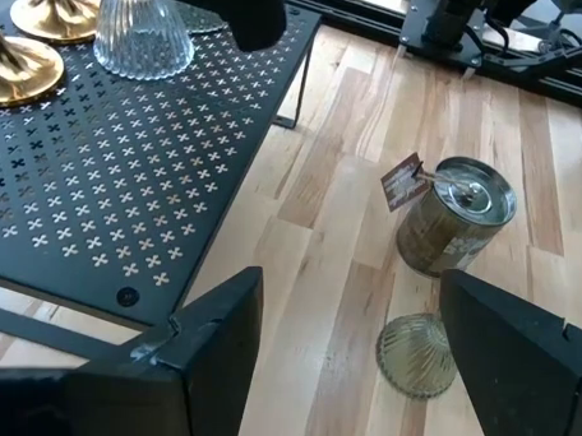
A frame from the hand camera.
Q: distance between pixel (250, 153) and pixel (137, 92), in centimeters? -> 9.2 cm
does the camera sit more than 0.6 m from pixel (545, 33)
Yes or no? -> yes
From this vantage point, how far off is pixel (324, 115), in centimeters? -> 51.4 cm
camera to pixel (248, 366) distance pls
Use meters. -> 0.092 m
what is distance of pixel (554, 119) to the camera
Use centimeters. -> 58.9 cm
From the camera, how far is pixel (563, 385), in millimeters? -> 59 mm
